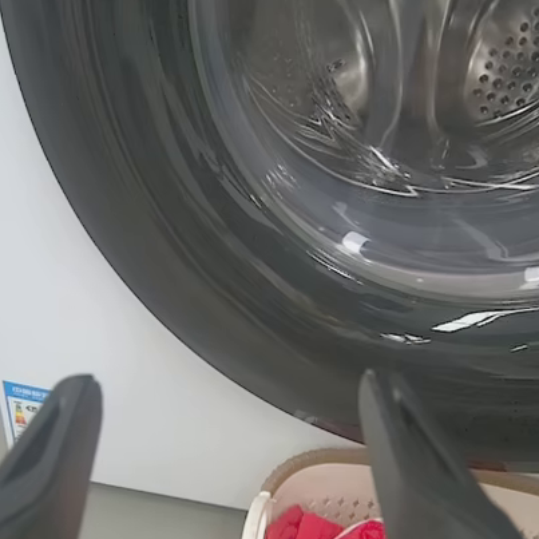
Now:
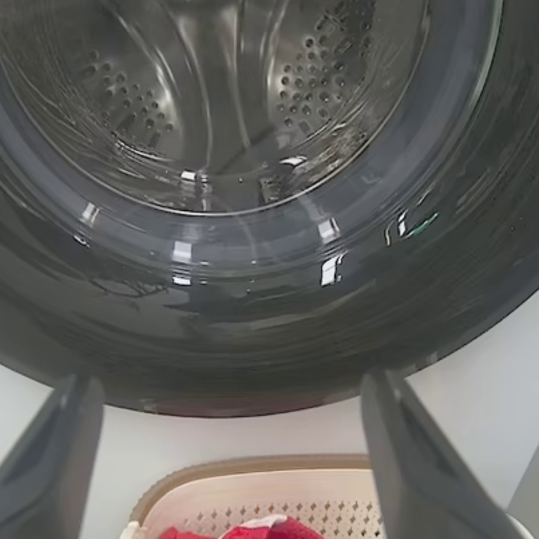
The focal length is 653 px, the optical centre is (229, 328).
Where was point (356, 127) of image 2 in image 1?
out of view
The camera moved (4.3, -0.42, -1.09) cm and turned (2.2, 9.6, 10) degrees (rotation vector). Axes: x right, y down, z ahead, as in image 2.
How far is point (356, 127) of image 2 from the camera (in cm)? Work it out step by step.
In image 1: out of view, so can't triangulate
Depth: about 43.6 cm
